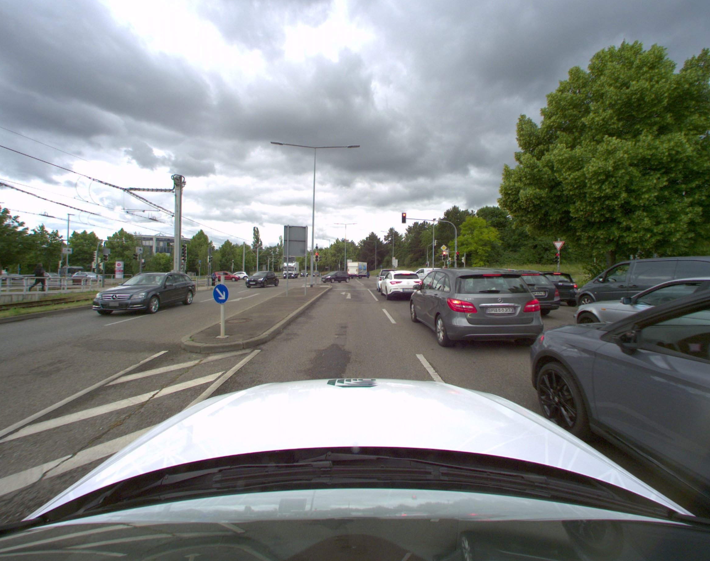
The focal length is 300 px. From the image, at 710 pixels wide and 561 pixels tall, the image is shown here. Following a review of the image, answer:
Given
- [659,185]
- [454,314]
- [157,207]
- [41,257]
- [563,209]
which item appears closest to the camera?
[454,314]

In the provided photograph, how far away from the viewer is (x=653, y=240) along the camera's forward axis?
12.3 meters

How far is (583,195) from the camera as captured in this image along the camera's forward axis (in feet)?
44.7

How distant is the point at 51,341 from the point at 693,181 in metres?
22.1

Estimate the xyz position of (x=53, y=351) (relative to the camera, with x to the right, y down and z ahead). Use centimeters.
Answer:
(-576, 133, 560)

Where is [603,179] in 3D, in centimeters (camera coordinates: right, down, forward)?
(1029, -415, 1245)

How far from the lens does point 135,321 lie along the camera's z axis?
8998mm

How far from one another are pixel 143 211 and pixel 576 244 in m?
28.8

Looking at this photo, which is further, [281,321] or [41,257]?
[41,257]

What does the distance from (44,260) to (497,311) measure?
87556 millimetres

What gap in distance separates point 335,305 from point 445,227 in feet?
222

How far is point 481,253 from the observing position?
65.1 meters

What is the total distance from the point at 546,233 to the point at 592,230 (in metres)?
4.31

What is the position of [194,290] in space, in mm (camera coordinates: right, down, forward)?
(-7474, 473, 13657)

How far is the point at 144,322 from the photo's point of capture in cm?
864

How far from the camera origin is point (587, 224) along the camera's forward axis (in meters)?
15.0

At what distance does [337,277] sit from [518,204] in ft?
79.8

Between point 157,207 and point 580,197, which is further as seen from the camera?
point 157,207

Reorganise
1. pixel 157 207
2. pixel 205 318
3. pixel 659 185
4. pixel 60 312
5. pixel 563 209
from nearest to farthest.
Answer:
pixel 205 318
pixel 60 312
pixel 659 185
pixel 563 209
pixel 157 207

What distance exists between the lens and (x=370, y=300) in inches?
566

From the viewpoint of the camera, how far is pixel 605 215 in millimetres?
13339

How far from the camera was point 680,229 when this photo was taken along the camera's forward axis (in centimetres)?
1215
